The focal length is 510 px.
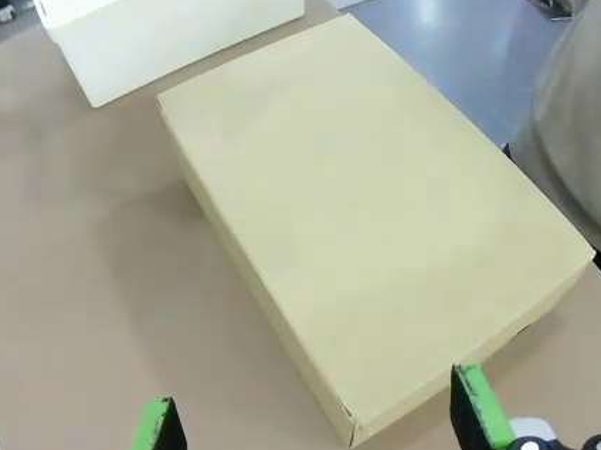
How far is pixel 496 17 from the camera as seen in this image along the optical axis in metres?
2.285

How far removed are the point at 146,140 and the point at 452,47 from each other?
1.938 metres

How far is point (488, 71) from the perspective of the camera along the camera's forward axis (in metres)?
2.070

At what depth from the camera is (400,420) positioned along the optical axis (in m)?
0.405

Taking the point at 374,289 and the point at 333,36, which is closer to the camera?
the point at 374,289

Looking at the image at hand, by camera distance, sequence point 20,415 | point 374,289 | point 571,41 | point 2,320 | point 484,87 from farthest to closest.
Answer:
1. point 484,87
2. point 571,41
3. point 2,320
4. point 20,415
5. point 374,289

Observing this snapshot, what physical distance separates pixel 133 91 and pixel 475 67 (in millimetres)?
1828

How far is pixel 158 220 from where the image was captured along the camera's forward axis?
0.529m

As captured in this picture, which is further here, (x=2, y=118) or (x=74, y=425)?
(x=2, y=118)

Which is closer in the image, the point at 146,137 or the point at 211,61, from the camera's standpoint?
the point at 146,137

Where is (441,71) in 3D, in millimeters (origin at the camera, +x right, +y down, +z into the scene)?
(605, -659, 2087)

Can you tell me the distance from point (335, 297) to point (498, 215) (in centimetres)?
13.7

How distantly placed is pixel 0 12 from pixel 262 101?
10.687ft

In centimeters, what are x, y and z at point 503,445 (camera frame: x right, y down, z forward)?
(4.2, 4.6, 9.4)

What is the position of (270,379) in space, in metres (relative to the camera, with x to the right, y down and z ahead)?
(-0.027, 0.134, 0.432)

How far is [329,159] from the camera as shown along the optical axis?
0.401 metres

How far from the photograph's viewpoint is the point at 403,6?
237.4 cm

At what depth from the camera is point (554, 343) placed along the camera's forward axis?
429mm

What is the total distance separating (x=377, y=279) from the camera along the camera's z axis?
1.130 feet

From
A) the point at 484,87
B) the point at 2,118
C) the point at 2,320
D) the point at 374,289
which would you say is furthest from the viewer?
the point at 484,87

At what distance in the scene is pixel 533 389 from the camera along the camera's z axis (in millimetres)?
408

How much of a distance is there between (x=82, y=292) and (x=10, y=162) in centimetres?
23.9

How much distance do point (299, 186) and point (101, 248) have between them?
249mm
